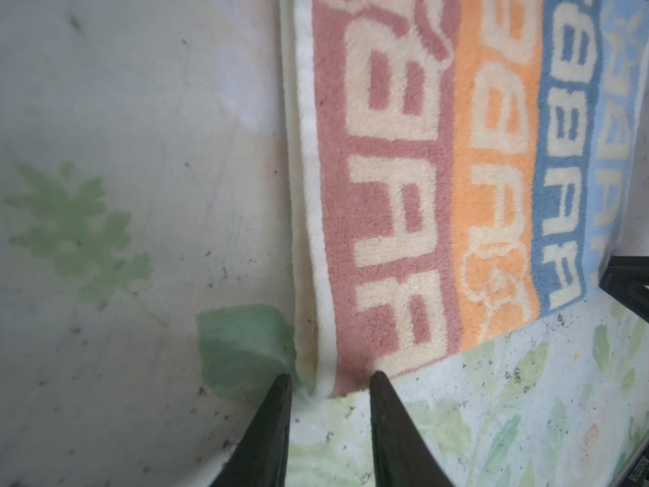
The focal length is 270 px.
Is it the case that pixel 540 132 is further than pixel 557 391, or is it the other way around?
pixel 557 391

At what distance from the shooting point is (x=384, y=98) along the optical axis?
0.090m

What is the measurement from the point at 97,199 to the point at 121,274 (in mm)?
19

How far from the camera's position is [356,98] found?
8.6 cm

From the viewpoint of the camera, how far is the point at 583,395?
0.221m

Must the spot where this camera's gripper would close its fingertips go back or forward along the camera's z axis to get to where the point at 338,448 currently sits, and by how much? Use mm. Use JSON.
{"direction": "forward", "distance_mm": 18}

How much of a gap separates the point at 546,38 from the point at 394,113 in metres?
0.097

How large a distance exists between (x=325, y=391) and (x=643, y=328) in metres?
0.368

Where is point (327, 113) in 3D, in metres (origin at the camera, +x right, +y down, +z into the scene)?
(0.001, -0.038, 0.084)

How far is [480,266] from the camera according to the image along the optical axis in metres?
0.122

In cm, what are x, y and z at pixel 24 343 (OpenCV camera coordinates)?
(-7.2, 2.2, 6.8)

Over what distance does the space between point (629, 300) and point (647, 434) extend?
27.6 centimetres

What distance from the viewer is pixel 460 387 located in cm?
14.5

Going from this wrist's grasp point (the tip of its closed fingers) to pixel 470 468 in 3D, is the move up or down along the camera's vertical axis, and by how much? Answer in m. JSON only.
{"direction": "down", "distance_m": 0.073}

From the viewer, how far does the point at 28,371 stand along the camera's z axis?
0.069 m

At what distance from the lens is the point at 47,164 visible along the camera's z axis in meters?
0.065

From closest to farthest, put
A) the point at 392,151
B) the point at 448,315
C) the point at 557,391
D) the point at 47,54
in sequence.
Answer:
1. the point at 47,54
2. the point at 392,151
3. the point at 448,315
4. the point at 557,391

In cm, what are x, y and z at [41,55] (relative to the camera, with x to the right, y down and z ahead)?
(-6.4, -4.0, 6.2)

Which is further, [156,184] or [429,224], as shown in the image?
[429,224]

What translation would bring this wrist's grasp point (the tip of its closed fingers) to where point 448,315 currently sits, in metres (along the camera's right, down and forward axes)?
(0.051, -0.019, 0.020)

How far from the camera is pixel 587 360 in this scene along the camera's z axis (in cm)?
21.6

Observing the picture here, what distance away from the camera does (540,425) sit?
19.2 cm

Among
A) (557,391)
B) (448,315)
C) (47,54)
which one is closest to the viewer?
(47,54)

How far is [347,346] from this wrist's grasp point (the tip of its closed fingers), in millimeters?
16

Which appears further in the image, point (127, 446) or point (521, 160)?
point (521, 160)

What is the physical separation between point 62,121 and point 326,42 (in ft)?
0.232

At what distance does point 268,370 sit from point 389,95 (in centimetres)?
9.7
